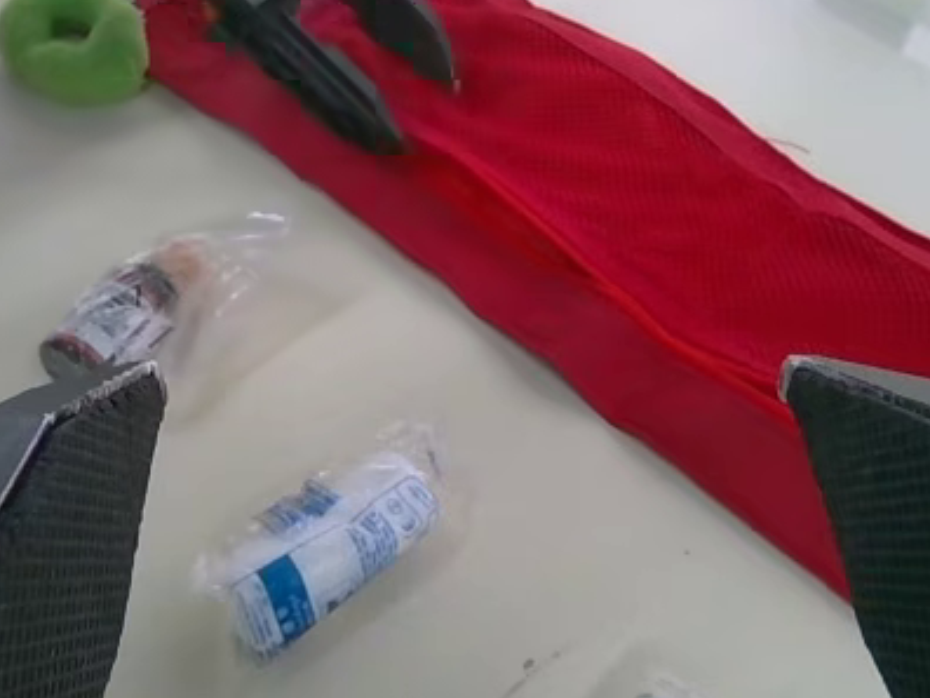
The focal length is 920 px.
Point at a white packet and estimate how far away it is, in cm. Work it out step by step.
Location: (311, 553)
Edges: (298, 486), (369, 580)
Size in pixels = sqrt((369 - 298)**2 + (580 - 486)**2) = 118 px
True size ~ 3.5 cm
Distance = focal length * true size / size in pixels = 920 * 3.5 / 118 = 27.3 cm
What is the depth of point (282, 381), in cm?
30.6
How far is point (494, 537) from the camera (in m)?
0.278
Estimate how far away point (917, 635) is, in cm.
7.8
